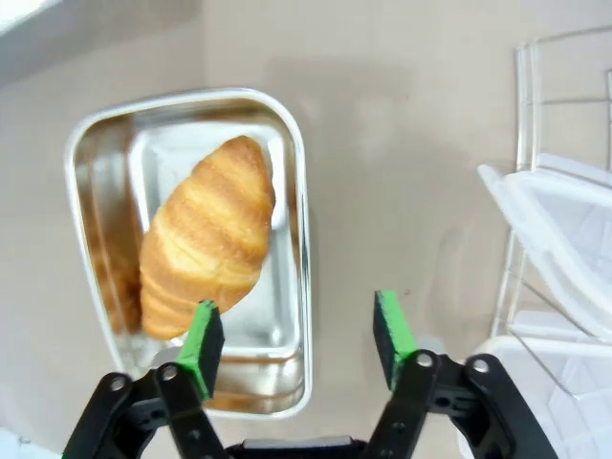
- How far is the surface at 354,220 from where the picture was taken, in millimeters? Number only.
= 214
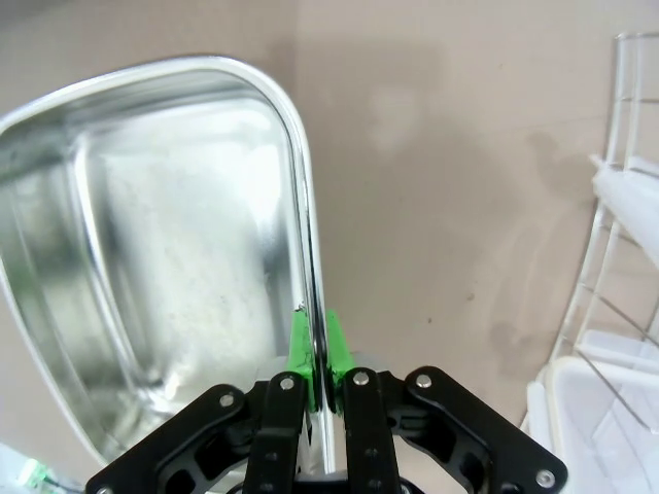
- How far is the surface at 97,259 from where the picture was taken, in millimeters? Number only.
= 187
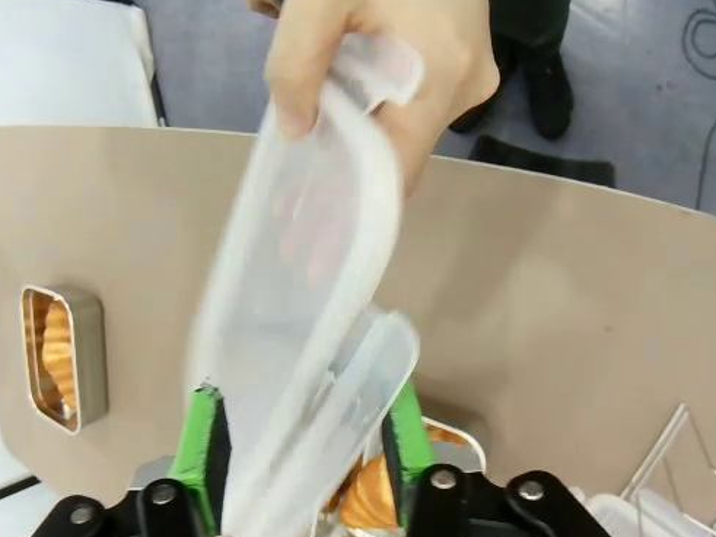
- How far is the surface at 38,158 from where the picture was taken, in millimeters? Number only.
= 711
